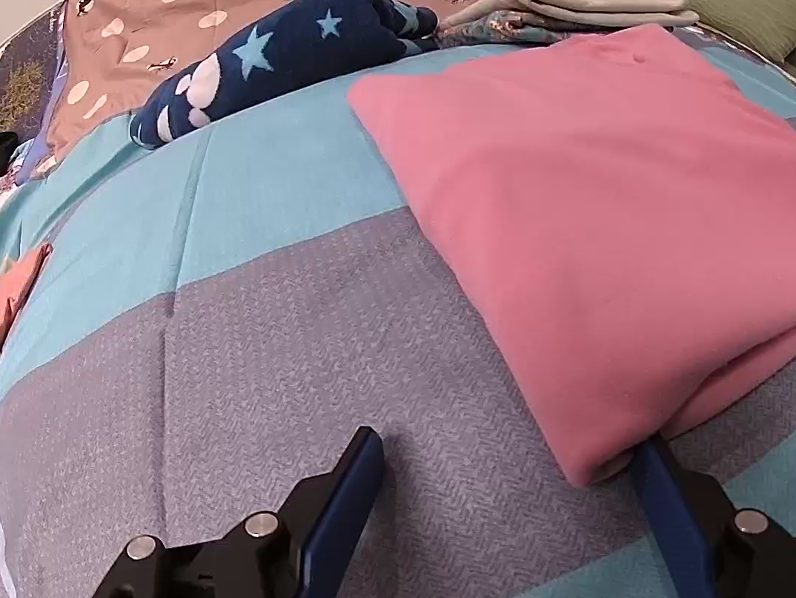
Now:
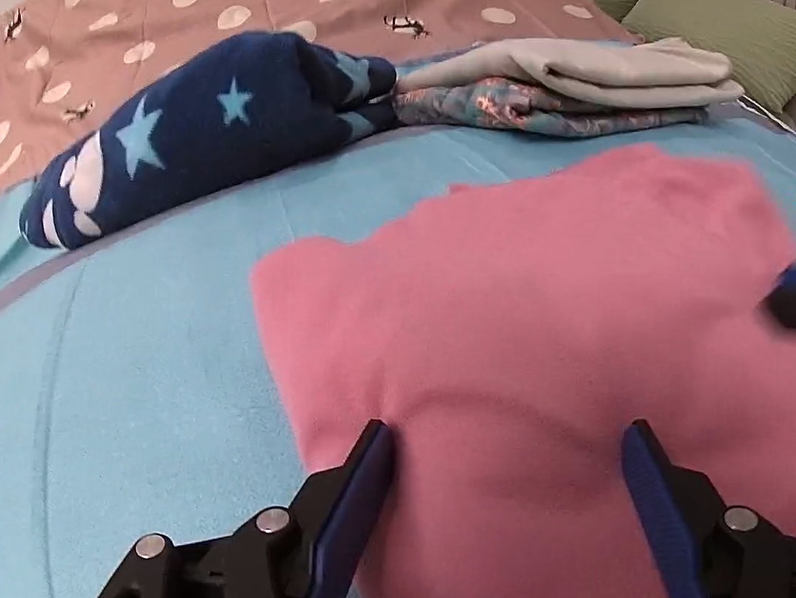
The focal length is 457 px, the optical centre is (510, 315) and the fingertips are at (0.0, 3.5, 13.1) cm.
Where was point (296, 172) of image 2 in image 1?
[369, 69]
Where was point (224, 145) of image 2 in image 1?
[320, 53]
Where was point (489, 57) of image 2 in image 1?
out of view
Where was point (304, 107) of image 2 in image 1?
[377, 28]
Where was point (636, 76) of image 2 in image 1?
[602, 4]
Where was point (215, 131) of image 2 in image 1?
[314, 44]
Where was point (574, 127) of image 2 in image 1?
[554, 36]
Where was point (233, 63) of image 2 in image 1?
[327, 0]
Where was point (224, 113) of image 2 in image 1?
[321, 31]
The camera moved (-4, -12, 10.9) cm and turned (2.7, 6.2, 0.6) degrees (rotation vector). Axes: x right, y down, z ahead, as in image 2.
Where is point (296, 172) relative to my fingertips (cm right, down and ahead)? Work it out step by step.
In image 1: (369, 69)
Lens distortion: too large to triangulate
Depth by eye ≈ 24.3 cm
Right of the camera ≈ -12.8 cm
Down from the camera ≈ -8.6 cm
From the fingertips = (right, down, depth) − fingertips = (-12.8, -8.6, 24.3) − (0.0, 3.5, 13.1) = (-12.8, -12.1, 11.2) cm
If I closed now, would that point be between the fingertips? no
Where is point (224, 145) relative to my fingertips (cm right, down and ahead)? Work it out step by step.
In image 1: (320, 53)
Lens distortion: too large to triangulate
Depth by eye ≈ 21.9 cm
Right of the camera ≈ -17.0 cm
Down from the camera ≈ -10.1 cm
From the fingertips = (right, down, depth) − fingertips = (-17.0, -10.1, 21.9) − (0.0, 3.5, 13.1) = (-17.0, -13.6, 8.8) cm
If I closed now, would that point be between the fingertips? no
